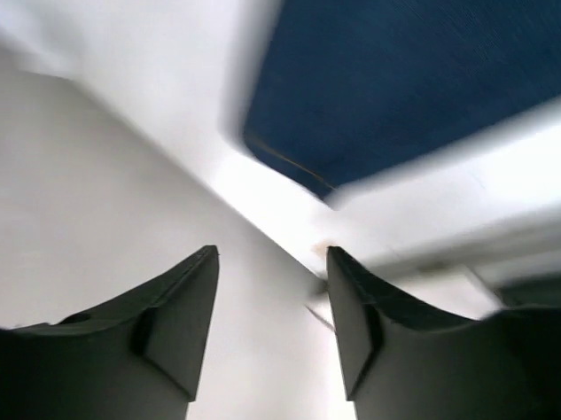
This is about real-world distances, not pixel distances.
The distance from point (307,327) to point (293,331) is 1.7 cm.
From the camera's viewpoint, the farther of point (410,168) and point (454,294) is point (454,294).
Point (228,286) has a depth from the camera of 32.8 cm.
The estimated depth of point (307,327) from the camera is 36.2 cm.
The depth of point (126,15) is 20.3 cm.
